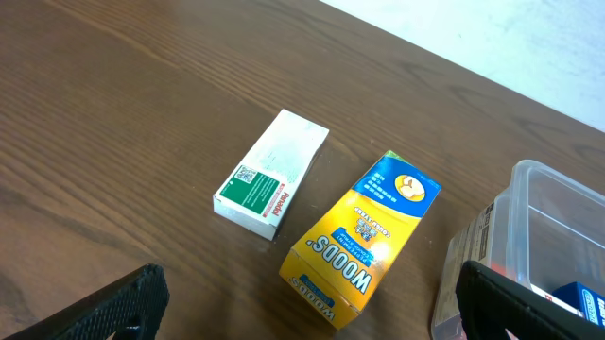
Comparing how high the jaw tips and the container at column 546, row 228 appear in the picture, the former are lower.
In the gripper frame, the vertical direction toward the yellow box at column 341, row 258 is down.
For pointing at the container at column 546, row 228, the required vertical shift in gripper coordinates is down.
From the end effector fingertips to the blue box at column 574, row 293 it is 260 mm.
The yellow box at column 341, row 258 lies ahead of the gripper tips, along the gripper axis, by 82 mm.
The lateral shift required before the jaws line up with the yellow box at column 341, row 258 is 24 mm to the right.
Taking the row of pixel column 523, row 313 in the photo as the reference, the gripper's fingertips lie above it.
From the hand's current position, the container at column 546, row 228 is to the right.
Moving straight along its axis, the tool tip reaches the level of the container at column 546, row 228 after 121 mm.
